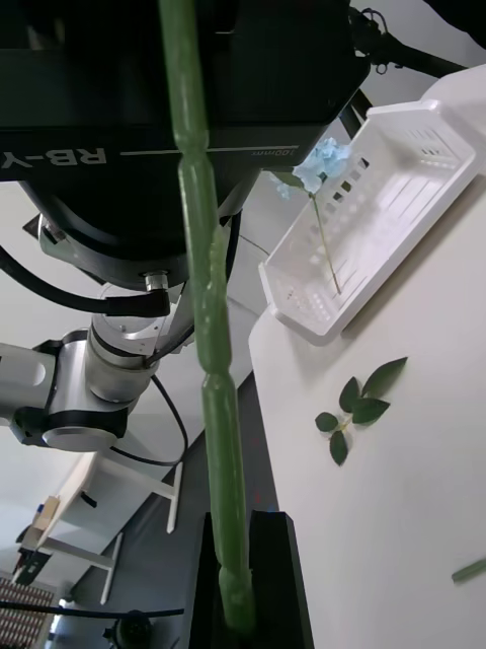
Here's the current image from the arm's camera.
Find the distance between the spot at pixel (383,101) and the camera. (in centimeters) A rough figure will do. ~213 centimeters.
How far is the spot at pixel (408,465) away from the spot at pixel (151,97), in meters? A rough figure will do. ~0.42 meters.
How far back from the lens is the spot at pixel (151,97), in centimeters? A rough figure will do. ~9 centimeters.
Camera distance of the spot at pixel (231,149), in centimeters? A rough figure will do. ~11 centimeters.
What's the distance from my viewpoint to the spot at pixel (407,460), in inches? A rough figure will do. ~16 inches.
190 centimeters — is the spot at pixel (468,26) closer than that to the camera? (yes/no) Yes.
